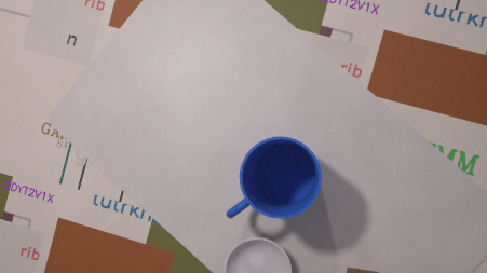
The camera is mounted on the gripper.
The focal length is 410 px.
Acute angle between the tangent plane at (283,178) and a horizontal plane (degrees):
0 deg
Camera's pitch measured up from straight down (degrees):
9 deg
